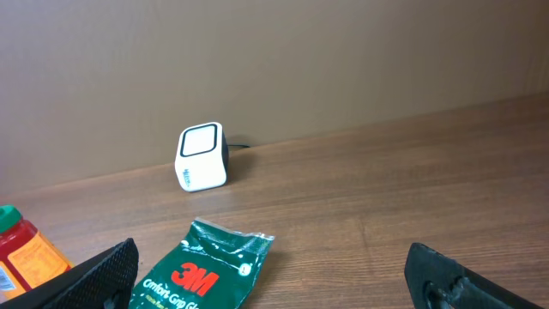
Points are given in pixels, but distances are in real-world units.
Measure how far pixel 196,130 and pixel 425,166 are from each other. Answer in a sentence. distance from pixel 196,130 to pixel 425,166 is roughly 41.9 centimetres
What's the distance from my viewpoint to pixel 295,130? Answer in a sentence. The camera is separated from pixel 295,130 by 62.3 centimetres.
Give an estimate of the distance between pixel 295,130 and pixel 130,15. Answer in a sentence. The segment joining pixel 295,130 and pixel 130,15 has a length of 39.7 centimetres.
i need the depth for pixel 114,75
Answer in a sentence. The depth at pixel 114,75 is 58.1 centimetres.
